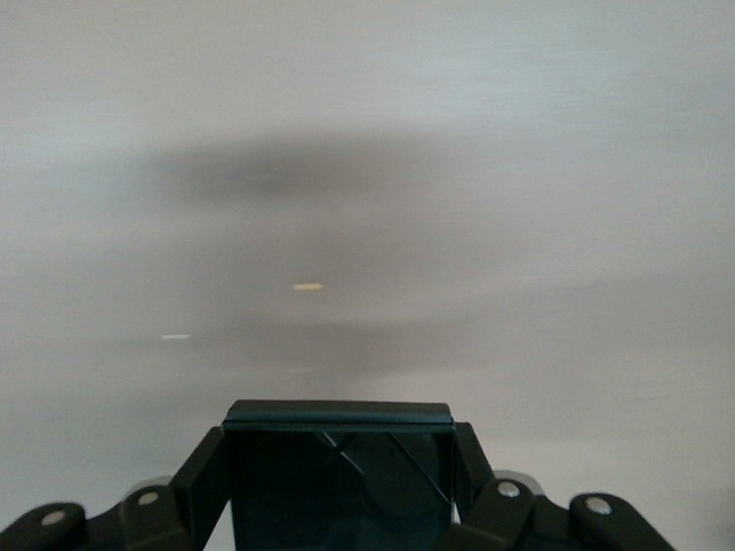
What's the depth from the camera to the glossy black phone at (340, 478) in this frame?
~14.0 cm.
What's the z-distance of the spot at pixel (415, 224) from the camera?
~22.3 cm.
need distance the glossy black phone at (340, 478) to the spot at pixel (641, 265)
~18.1 cm.
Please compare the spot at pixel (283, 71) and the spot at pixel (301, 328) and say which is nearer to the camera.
The spot at pixel (283, 71).
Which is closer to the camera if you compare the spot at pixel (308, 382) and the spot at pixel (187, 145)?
The spot at pixel (187, 145).
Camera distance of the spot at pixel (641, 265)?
~22.2 cm.
